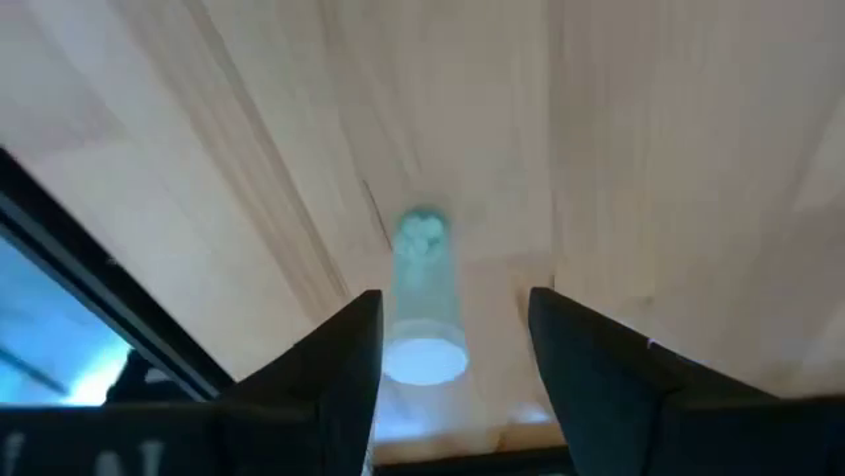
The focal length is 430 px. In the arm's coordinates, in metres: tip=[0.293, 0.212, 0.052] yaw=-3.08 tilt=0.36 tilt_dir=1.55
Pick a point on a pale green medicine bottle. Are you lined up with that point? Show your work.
Pale green medicine bottle: at (423, 298)
Where the gripper would land: (457, 173)
Error right in the image ≈ -0.011 m
Error up in the image ≈ -0.018 m
Image right, in the arm's axes = (cos(yaw), sin(yaw)) = (cos(-3.08), sin(-3.08)) = (-0.998, -0.062)
Image up, in the arm's axes = (-sin(yaw), cos(yaw)) = (0.062, -0.998)
Move = error right · image right + error up · image up = -0.011 · (-0.998, -0.062) + (-0.018) · (0.062, -0.998) = (0.010, 0.019) m
Target = tip + move = (0.293, 0.212) + (0.010, 0.019) = (0.303, 0.231) m
Distance to move = √(0.010² + 0.019²) = 0.021 m
Lined up (within 0.02 m)? 0.021 ≥ 0.02, so no
